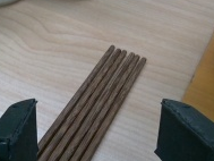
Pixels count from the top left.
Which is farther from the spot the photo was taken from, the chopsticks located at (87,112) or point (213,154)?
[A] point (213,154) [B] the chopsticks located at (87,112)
[B] the chopsticks located at (87,112)
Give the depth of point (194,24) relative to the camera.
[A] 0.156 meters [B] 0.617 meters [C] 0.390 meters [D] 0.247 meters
[D] 0.247 meters
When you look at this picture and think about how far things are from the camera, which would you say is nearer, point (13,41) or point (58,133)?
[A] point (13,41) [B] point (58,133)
[B] point (58,133)
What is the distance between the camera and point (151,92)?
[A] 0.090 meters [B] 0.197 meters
[B] 0.197 meters
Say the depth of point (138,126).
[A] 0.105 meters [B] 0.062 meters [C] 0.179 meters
[C] 0.179 meters
